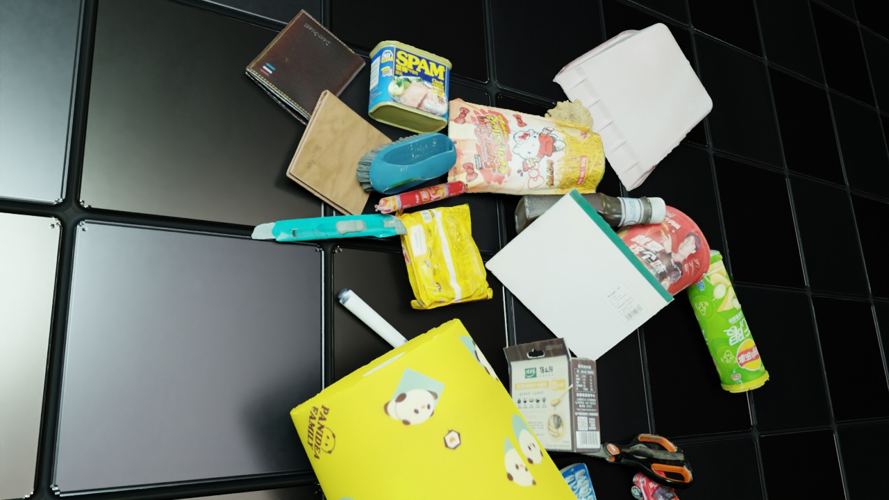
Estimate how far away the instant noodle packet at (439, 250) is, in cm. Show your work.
Endpoints: (437, 207), (453, 304)
Physical span ≈ 11.8 cm
Span in the image = √((453 - 437)² + (304 - 207)²) = 98 px
Focal length ≈ 640 px
Depth = focal length · physical span / span in the image = 640 · 11.8 / 98 = 77.1 cm
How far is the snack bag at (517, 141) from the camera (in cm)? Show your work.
Endpoints: (448, 135), (601, 142)
Physical span ≈ 20.5 cm
Span in the image = √((601 - 448)² + (142 - 135)²) = 153 px
Depth = focal length · physical span / span in the image = 640 · 20.5 / 153 = 85.8 cm
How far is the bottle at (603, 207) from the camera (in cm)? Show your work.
Endpoints: (514, 214), (666, 207)
Physical span ≈ 20.2 cm
Span in the image = √((666 - 514)² + (214 - 207)²) = 152 px
Depth = focal length · physical span / span in the image = 640 · 20.2 / 152 = 85.1 cm
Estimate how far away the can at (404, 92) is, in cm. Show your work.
Endpoints: (408, 44), (408, 130)
Physical span ≈ 10.6 cm
Span in the image = 130 - 44 = 86 px
Depth = focal length · physical span / span in the image = 640 · 10.6 / 86 = 78.9 cm
